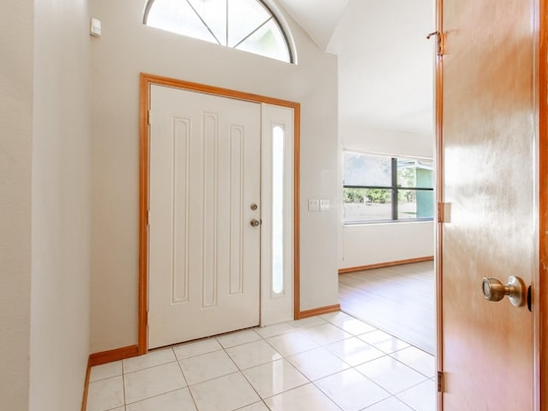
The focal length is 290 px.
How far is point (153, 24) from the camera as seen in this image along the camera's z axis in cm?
227

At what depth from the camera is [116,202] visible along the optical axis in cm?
207

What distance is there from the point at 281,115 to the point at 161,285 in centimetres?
179

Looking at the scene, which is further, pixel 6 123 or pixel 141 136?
pixel 141 136

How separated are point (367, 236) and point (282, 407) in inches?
143

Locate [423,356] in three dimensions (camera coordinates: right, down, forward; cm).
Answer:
(111, 112, 210)

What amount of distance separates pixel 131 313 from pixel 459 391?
2.03 meters

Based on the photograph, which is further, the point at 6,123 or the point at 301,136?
the point at 301,136

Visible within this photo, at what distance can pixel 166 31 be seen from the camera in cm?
221

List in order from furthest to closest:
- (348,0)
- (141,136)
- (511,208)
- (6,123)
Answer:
1. (348,0)
2. (141,136)
3. (511,208)
4. (6,123)

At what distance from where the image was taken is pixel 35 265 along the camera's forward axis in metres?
0.59

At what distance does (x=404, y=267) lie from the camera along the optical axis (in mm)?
4981

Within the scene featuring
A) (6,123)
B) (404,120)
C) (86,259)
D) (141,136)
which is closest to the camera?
(6,123)

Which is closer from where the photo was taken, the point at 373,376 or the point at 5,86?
the point at 5,86

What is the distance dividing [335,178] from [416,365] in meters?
1.74

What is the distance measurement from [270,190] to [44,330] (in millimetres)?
2039

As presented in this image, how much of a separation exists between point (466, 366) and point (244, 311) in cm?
178

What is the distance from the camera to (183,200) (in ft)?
7.47

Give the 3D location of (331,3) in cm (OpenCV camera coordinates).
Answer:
(50, -178, 251)

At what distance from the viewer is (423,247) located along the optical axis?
5496 mm

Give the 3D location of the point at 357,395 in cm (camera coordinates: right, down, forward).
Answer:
(49, 112, 167)

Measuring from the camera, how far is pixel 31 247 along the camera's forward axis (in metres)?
0.55

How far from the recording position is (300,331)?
8.13 feet
